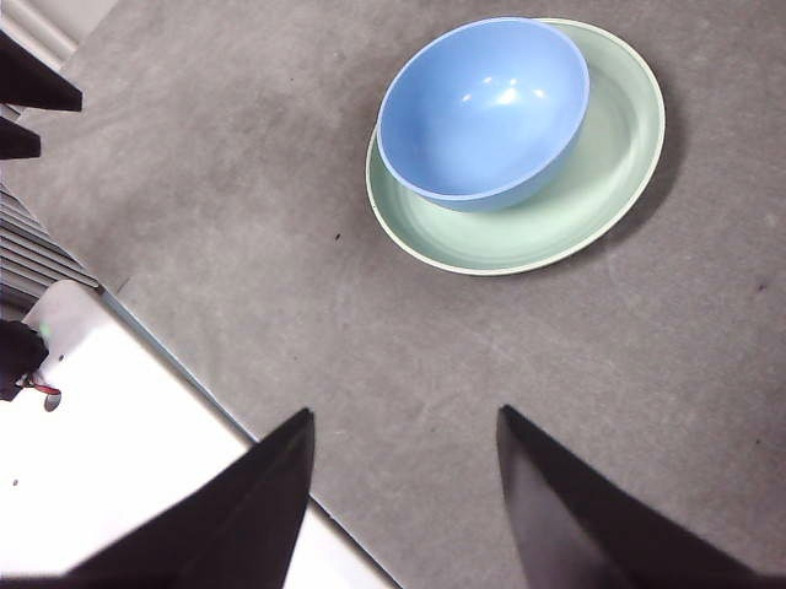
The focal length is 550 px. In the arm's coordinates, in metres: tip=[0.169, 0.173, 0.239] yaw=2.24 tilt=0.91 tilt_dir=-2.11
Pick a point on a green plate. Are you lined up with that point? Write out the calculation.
Green plate: pixel (612, 162)
Where the gripper would land if lowered vertically: (563, 510)
Offset right in the picture ≈ 0.058 m
Offset up in the picture ≈ 0.208 m
Picture right, in the arm's axes = (cos(yaw), sin(yaw)) = (cos(2.24), sin(2.24)) = (-0.620, 0.784)
Picture up, in the arm's axes = (-sin(yaw), cos(yaw)) = (-0.784, -0.620)
Move = offset right × picture right + offset up × picture up = 0.058 × (-0.620, 0.784) + 0.208 × (-0.784, -0.620) = (-0.199, -0.083) m
New position = tip + move = (0.169, 0.173) + (-0.199, -0.083) = (-0.030, 0.090) m
Distance to move = √((-0.199)² + (-0.083)²) = 0.216 m
Lined up (within 0.02 m)? 0.216 ≥ 0.02, so no
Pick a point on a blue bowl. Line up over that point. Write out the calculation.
Blue bowl: pixel (482, 113)
Where the gripper would land if lowered vertically: (563, 510)
Offset right in the picture ≈ -0.022 m
Offset up in the picture ≈ 0.267 m
Picture right, in the arm's axes = (cos(yaw), sin(yaw)) = (cos(2.24), sin(2.24)) = (-0.620, 0.784)
Picture up, in the arm's axes = (-sin(yaw), cos(yaw)) = (-0.784, -0.620)
Move = offset right × picture right + offset up × picture up = -0.022 × (-0.620, 0.784) + 0.267 × (-0.784, -0.620) = (-0.196, -0.183) m
New position = tip + move = (0.169, 0.173) + (-0.196, -0.183) = (-0.027, -0.010) m
Distance to move = √((-0.196)² + (-0.183)²) = 0.268 m
Lined up before the move (within 0.02 m)? 0.268 ≥ 0.02, so no
